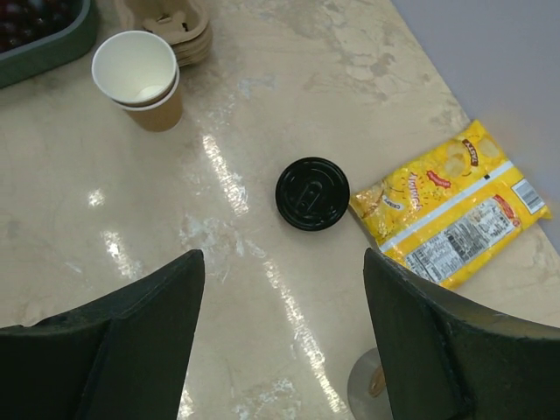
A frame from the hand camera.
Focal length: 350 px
camera range to the kraft cup at [135, 63]	41.6 centimeters
the black lid width	8.9 centimeters
camera depth of the black lid	43.0 centimeters
